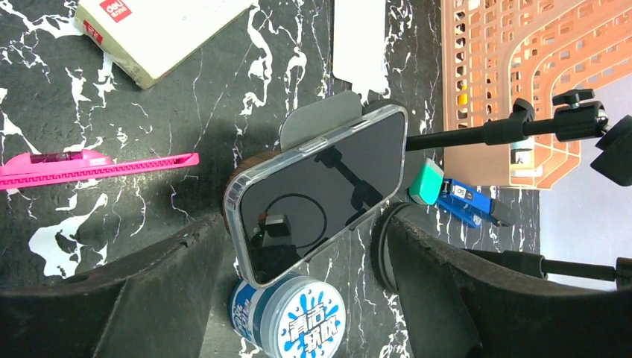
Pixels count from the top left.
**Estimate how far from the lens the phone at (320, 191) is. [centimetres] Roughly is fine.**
Close to 19 centimetres.

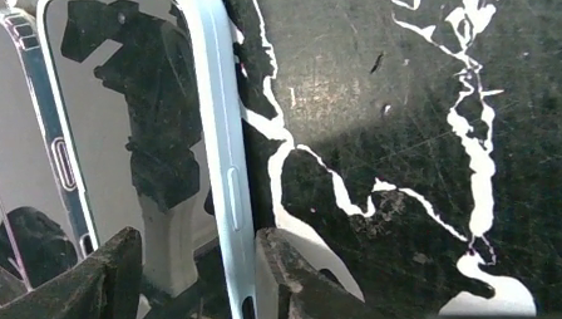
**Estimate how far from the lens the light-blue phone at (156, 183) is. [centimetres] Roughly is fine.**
Close to 16 centimetres.

